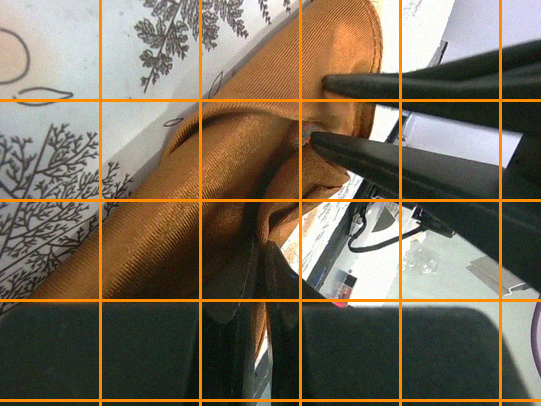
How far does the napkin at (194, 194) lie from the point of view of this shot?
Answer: 87 millimeters
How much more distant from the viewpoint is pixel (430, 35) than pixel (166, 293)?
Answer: 308 millimeters
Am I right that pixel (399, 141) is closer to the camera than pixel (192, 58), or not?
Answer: Nope
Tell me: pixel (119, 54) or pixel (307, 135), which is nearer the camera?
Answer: Pixel (119, 54)
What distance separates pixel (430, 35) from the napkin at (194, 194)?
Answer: 444 millimeters
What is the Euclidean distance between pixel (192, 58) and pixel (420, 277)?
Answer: 2921 millimeters
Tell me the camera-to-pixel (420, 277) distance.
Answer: 2641 millimeters
